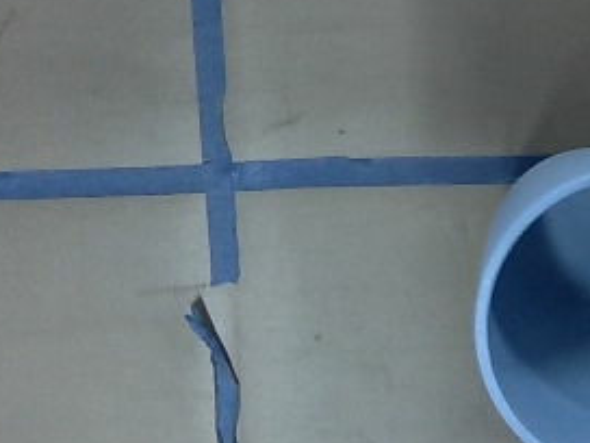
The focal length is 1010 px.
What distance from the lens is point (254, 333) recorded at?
36.5 cm

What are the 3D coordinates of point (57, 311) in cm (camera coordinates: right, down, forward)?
(-8.2, 3.1, 37.3)

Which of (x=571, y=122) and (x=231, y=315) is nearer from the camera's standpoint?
(x=571, y=122)

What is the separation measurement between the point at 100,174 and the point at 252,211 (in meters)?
0.053

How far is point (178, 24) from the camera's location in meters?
0.346

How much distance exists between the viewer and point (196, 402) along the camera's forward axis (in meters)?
0.373

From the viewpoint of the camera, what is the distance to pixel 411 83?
33.9cm

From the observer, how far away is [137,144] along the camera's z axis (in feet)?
1.171

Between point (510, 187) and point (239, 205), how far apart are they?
0.094 m

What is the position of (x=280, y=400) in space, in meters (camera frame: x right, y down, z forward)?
(-0.004, 0.063, 0.368)

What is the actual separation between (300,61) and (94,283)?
0.106 m

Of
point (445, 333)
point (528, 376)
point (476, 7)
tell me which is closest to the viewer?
point (528, 376)

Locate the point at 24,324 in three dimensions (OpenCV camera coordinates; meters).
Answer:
(-0.093, 0.035, 0.376)

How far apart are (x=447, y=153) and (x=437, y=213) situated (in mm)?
22

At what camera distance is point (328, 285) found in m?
0.357

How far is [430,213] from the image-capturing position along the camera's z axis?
1.138 ft

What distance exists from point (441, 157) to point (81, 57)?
0.127m

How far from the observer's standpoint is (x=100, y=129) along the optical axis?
358mm

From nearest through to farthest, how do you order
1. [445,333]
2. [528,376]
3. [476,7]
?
1. [528,376]
2. [476,7]
3. [445,333]

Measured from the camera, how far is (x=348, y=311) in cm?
35.8

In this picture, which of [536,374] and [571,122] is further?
[571,122]
